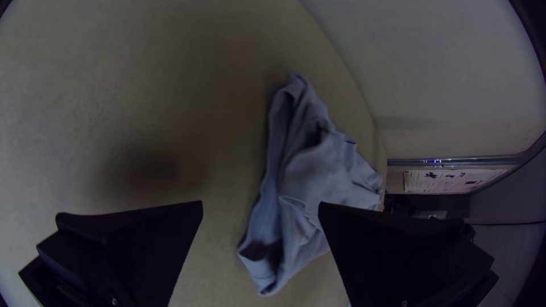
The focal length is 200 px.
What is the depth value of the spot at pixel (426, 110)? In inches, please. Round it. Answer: 18 in
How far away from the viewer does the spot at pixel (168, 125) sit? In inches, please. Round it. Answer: 5 in
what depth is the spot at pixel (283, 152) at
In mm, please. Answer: 184 mm
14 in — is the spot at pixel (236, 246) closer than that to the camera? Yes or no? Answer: Yes
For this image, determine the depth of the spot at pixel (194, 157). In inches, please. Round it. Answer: 5 in
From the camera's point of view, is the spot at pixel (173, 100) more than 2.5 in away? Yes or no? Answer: Yes
